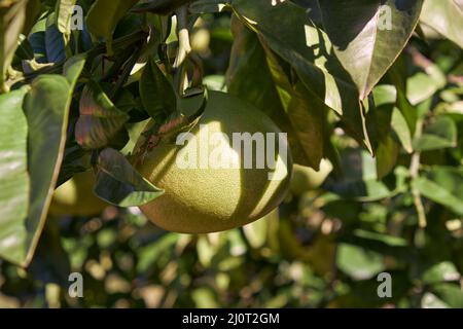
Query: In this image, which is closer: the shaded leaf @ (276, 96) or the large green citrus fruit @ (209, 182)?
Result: the large green citrus fruit
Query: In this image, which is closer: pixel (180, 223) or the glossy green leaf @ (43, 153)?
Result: the glossy green leaf @ (43, 153)
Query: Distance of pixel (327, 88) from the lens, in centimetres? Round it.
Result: roughly 99 cm
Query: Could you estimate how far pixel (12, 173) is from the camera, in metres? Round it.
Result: roughly 0.83 m
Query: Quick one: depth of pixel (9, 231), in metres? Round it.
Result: roughly 0.79 m
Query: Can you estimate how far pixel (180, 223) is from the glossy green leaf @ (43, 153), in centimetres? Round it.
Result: roughly 24 cm
